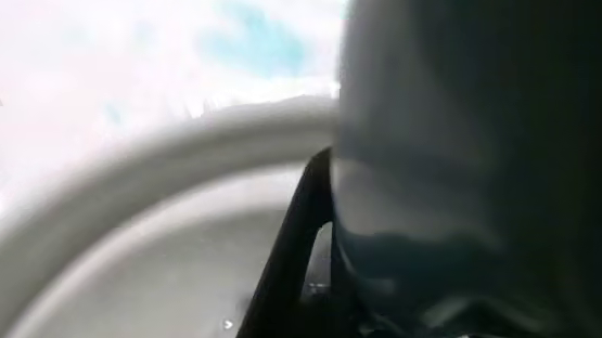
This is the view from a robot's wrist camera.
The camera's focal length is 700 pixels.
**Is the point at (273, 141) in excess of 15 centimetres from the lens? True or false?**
true

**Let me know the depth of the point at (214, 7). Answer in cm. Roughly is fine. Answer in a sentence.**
From where the picture was taken, the point at (214, 7) is about 21 centimetres away.

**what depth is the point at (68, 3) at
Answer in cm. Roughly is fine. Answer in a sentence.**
The depth of the point at (68, 3) is 21 centimetres.

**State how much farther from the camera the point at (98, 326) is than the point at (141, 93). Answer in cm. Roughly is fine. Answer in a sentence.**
The point at (98, 326) is more remote from the camera than the point at (141, 93) by 7 centimetres.

